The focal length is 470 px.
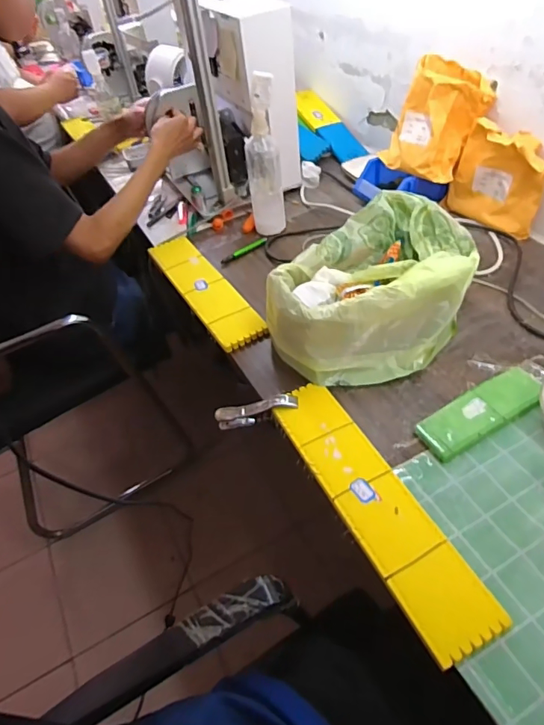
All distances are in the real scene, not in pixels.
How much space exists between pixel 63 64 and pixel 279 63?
1.80 m

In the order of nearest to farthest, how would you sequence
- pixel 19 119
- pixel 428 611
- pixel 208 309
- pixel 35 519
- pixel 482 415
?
pixel 428 611
pixel 482 415
pixel 208 309
pixel 35 519
pixel 19 119

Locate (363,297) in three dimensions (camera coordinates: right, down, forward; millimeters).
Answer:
(122, -86, 620)

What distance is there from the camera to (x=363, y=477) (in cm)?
54.6

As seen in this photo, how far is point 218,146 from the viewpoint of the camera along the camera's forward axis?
922 millimetres

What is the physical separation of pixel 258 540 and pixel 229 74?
1.07 metres

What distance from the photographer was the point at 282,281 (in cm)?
66.2

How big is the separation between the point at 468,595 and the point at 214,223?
0.81m

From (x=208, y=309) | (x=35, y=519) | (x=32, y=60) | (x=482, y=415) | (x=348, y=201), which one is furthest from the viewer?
(x=32, y=60)

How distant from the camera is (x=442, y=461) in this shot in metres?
0.56

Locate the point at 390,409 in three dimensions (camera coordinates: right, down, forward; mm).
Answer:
(158, 63, 622)

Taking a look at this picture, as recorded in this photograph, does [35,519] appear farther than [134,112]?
Yes

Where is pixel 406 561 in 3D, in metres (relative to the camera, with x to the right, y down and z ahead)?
(0.138, 0.204, 0.476)

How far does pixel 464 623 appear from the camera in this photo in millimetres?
433

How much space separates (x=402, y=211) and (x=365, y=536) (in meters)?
0.49

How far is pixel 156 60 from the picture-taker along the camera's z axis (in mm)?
1225

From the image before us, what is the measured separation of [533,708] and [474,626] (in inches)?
2.74

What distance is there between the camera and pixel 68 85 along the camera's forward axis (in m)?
1.49

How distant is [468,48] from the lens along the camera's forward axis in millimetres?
816

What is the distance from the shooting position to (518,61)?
2.440 feet

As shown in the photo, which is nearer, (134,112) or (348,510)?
(348,510)

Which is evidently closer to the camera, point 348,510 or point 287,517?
point 348,510

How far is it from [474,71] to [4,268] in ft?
3.06
